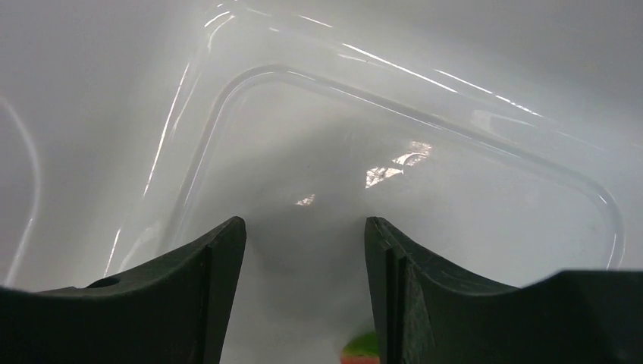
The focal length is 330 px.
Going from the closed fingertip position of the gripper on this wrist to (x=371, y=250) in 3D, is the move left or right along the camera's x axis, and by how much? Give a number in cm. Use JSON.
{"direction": "right", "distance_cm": 2.8}

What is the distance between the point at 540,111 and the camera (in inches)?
5.85

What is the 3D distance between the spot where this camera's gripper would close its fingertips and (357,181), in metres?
0.03

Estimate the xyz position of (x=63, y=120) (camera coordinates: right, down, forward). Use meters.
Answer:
(-0.124, -0.031, 0.155)

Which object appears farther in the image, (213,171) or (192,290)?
(213,171)

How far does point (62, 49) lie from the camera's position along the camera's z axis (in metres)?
0.16

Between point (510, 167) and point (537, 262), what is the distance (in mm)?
45

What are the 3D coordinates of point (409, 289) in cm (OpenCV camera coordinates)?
(2.2, 2.6, 8.1)

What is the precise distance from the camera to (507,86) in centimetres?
14.9

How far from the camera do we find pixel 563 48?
0.476 ft

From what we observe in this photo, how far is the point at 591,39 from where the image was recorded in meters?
0.14

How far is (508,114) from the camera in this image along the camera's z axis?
0.490 ft

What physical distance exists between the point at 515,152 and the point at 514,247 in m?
0.04

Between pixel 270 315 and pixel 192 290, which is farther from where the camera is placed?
pixel 270 315

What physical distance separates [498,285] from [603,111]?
0.13 meters

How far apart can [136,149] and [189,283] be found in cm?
9.8

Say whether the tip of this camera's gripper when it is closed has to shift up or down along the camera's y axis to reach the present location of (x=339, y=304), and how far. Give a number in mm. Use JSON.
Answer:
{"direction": "down", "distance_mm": 38}

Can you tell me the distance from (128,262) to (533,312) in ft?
0.54

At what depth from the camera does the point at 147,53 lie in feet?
0.50

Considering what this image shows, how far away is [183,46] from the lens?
0.15 m

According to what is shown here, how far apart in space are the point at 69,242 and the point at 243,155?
0.09 meters

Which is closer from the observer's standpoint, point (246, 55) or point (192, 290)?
point (192, 290)

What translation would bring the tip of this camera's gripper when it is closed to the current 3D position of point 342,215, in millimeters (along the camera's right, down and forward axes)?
(18, -3, 2)

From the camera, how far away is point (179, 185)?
0.505ft

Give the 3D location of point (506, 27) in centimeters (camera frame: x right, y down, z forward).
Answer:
(8.2, -7.0, 14.5)
